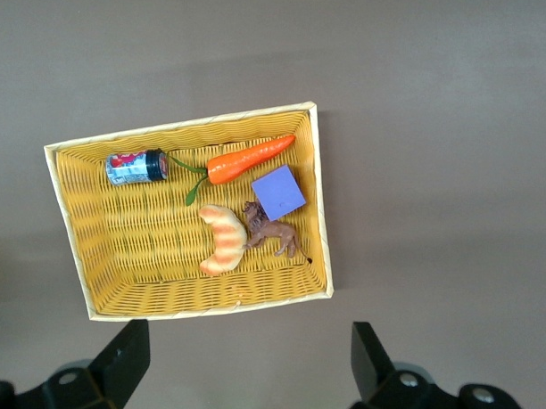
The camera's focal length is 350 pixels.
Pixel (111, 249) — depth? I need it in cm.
58.2 centimetres
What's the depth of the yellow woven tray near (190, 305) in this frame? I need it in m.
0.547 metres
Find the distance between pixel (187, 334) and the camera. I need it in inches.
24.2 inches
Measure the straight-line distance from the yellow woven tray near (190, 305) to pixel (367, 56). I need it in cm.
47.2 centimetres
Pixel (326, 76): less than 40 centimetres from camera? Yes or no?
No
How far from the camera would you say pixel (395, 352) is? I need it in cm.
61.1 centimetres
